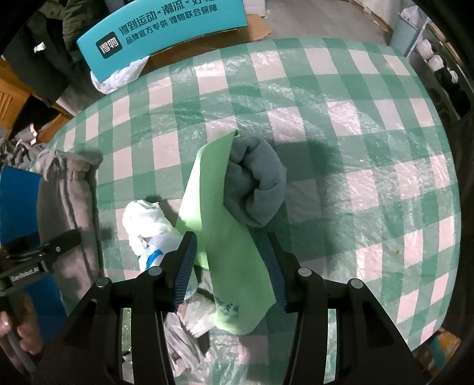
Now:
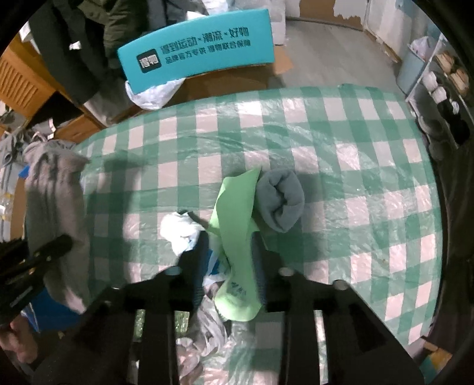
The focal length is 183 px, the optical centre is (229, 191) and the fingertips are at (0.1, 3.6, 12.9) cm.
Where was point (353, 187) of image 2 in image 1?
[355, 157]
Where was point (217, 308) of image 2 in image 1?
[183, 325]
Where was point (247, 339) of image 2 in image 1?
[229, 354]
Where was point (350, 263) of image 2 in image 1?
[356, 259]
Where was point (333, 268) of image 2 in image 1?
[333, 268]
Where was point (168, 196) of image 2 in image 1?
[124, 189]
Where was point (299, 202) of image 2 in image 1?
[276, 183]
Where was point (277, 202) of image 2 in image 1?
[244, 186]
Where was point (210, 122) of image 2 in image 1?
[164, 94]
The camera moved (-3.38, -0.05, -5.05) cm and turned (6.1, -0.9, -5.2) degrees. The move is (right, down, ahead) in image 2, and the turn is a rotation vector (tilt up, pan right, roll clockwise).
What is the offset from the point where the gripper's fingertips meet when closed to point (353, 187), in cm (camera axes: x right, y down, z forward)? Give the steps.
Same point in image 1: (355, 157)
Lens distortion: too large to triangulate
Depth by eye ~ 18.7 cm
Right of the camera ~ 15.3 cm
Down from the camera ~ -0.5 cm
Offset = (right, down, depth) - fingertips = (15.3, -0.5, 18.7) - (0.1, 3.6, 12.9) = (15.2, -4.1, 5.8) cm
Between the fingers? no
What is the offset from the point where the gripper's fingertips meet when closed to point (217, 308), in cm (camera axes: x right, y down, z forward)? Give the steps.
Same point in image 1: (183, 325)
Lens distortion: too large to triangulate
Depth by eye ~ 15.6 cm
Right of the camera ~ -1.2 cm
Down from the camera ~ 11.7 cm
Offset = (right, down, depth) - fingertips = (-1.2, 11.7, 15.6) - (0.1, 3.6, 12.9) = (-1.3, 8.1, 2.7) cm
Between the fingers? no
